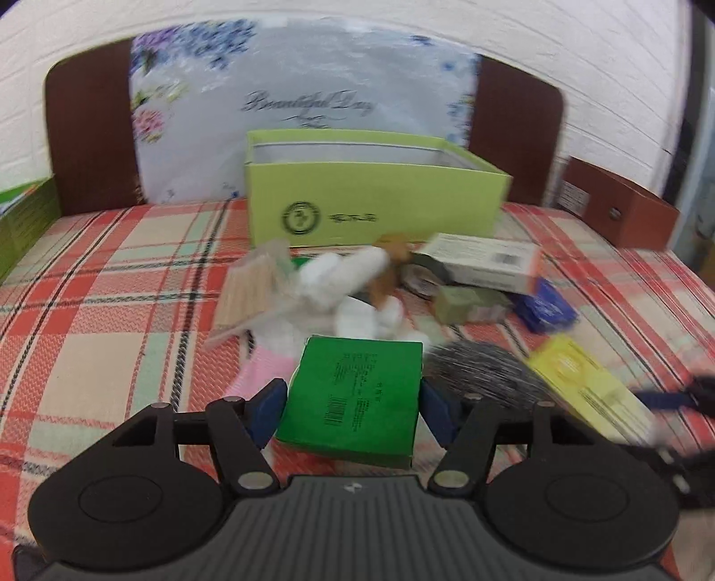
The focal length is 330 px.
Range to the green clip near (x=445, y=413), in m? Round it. No green clip visible
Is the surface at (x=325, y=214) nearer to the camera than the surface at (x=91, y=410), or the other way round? The surface at (x=91, y=410)
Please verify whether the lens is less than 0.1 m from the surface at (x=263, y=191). No
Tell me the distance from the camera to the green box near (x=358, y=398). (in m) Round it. 0.13 m
